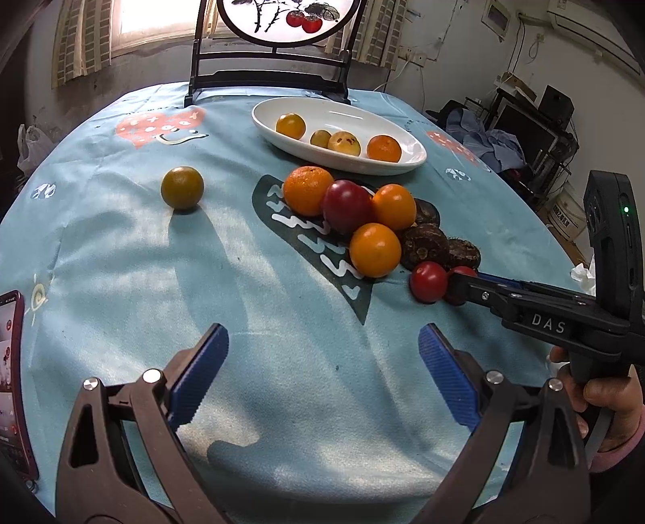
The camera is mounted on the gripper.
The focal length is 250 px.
How far does the red tomato seen at x=428, y=279 lie from the point of view of this shot, in cm?
16.7 cm

How wide does the orange seen at x=375, y=246 measure, in cm?
3.7 cm

How far away does the white plate sit from the point where this was shot, in cm?
38.7 cm

When you look at this photo, can you tell me which of the two, the orange seen at x=375, y=246 or the small yellow fruit seen at x=343, y=142, is positioned farther away from the camera that took it?
the small yellow fruit

Kindly provide the distance between the white plate seen at x=321, y=113 and the orange seen at x=375, y=246. In cm, please.
33.2 cm

